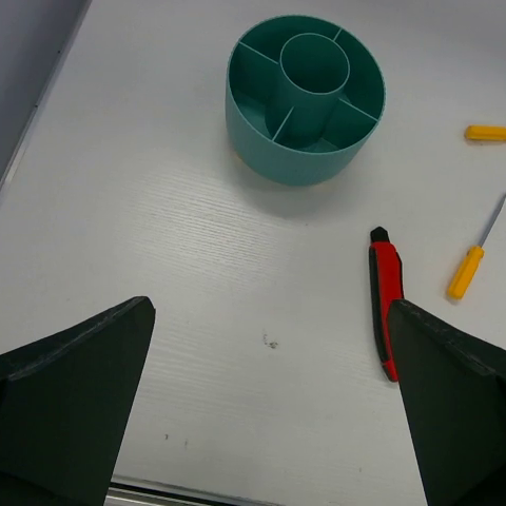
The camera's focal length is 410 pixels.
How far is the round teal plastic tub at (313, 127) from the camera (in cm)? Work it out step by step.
True span ≈ 14.9 cm
Edges: (226, 100), (384, 100)
Span in the image = 384 − 226 = 158 px
Distance from the camera = focal length × true span / span in the image = 410 × 14.9 / 158 = 38.7 cm
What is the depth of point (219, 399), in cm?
38.3
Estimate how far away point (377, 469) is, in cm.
39.2
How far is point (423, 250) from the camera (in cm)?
45.5
